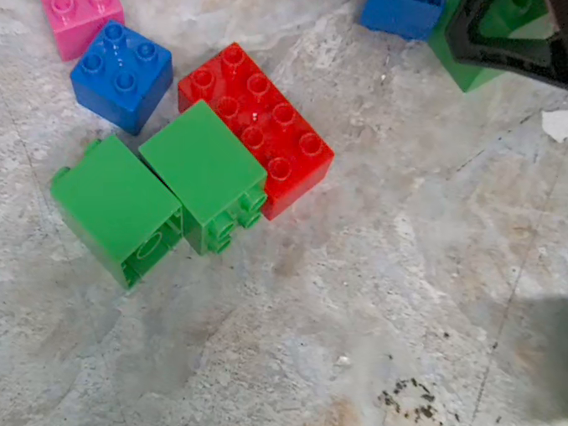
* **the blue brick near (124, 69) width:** 35 mm.
